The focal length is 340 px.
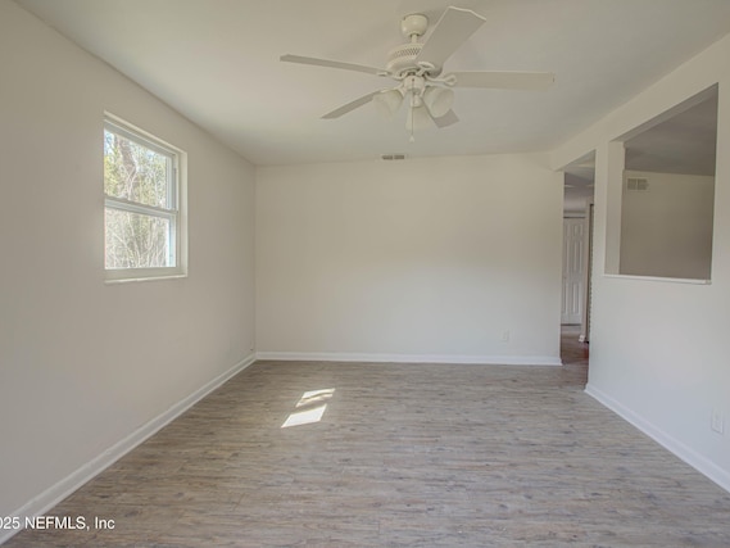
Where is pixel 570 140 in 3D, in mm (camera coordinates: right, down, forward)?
(2169, -1403, 3504)

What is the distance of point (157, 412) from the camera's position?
2.66 meters

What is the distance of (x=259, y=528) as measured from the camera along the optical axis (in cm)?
163

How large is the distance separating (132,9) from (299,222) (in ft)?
9.27

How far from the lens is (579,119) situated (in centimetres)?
294

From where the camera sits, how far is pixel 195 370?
10.4 feet

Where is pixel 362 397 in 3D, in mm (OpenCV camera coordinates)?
(-12, 1134, 3174)

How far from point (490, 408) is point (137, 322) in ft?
9.14

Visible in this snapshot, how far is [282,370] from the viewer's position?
4.05m

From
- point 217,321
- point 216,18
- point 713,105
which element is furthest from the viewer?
point 217,321

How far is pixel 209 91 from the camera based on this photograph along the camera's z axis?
8.23 feet

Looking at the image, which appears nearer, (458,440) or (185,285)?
(458,440)

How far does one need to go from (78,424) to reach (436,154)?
153 inches

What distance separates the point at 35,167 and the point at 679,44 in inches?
137

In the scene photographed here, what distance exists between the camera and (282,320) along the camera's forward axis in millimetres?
4524

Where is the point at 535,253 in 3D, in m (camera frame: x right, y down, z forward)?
(2.07, -0.25, 4.04)

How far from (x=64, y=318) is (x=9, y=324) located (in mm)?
267

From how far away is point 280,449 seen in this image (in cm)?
231

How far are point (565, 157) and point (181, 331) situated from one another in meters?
4.16

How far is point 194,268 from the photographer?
3158 millimetres

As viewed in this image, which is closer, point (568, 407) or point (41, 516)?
point (41, 516)

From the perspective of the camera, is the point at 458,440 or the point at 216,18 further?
the point at 458,440

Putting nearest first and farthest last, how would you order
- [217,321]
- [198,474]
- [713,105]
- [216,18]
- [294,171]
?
[216,18], [198,474], [713,105], [217,321], [294,171]
